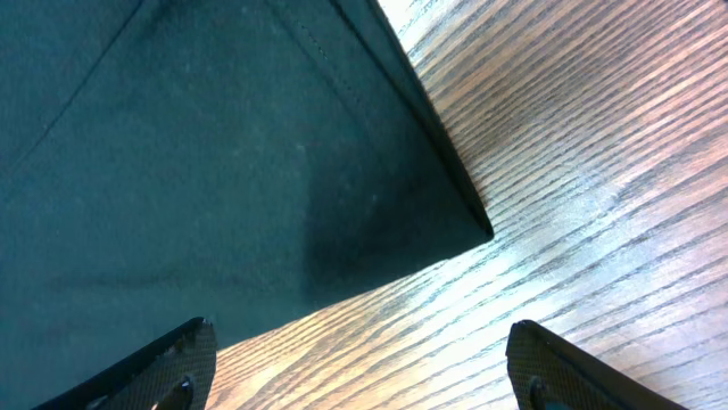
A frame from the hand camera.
> Which is closer: the spot at <424, 369>, the spot at <617, 312>?
The spot at <617, 312>.
> I'd like the distance from the camera to the spot at <51, 146>. I need it in inches. No need to be exact. Don't use digits.
Seven inches.
> Give me the difference in range between the spot at <122, 284> and the spot at <607, 261>, the first being farther. I need it in inches. No need to be exact. Don't use digits.
Two inches.
> Is it more than 2 inches from the camera to the spot at <586, 371>?
Yes.
> In this picture, how far from the camera is the spot at <488, 368>? I need it in inches. No need to be exact. Don't use digits.
Seven inches.
> how far apart the spot at <488, 368> and the spot at <122, 284>
I need it in inches. No need to be exact. Don't use digits.
Eight inches.
